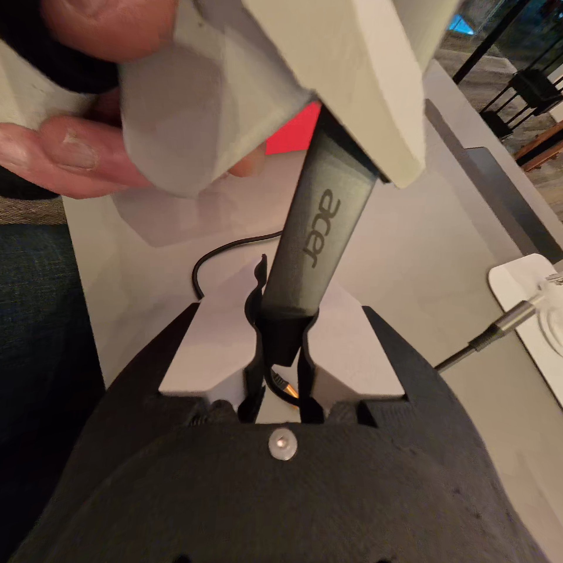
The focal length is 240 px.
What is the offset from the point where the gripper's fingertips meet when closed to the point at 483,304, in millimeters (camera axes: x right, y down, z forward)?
(270, 46, 164)

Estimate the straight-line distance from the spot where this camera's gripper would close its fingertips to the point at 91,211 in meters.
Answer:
0.187

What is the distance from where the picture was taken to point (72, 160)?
0.243 feet

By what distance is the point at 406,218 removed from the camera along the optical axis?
333 mm

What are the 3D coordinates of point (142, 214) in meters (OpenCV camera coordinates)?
(-0.133, -0.064, 0.225)

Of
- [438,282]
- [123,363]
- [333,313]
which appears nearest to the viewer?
[333,313]

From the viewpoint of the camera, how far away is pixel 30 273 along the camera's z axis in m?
0.210

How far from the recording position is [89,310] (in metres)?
0.187

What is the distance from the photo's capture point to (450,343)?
0.279 metres

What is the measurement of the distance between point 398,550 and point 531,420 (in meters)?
0.377

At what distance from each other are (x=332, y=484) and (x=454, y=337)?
1.022ft

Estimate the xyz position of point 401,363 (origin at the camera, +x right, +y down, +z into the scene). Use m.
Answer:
(0.036, 0.025, 0.071)

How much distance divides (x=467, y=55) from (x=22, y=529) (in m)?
4.185

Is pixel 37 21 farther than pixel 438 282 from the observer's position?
No

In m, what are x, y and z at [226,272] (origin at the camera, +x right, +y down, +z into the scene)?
(-0.054, -0.008, 0.230)

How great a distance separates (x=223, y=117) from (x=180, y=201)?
8.49 inches

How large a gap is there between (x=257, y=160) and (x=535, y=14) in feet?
21.877

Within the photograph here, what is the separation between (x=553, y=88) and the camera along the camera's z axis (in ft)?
5.321

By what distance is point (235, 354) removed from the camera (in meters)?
0.073

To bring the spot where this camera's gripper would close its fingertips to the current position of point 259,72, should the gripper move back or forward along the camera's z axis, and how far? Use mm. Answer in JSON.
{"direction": "back", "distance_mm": 107}

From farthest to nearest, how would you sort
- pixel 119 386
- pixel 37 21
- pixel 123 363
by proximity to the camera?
pixel 123 363, pixel 119 386, pixel 37 21

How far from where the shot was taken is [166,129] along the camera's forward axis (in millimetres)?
55

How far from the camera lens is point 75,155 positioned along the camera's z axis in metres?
0.073

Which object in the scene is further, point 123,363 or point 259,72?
point 123,363

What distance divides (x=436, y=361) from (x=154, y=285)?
11.94 inches

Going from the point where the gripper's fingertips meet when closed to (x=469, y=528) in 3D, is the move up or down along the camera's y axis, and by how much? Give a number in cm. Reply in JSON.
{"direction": "down", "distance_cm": 5.6}

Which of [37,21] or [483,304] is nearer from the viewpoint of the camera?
[37,21]
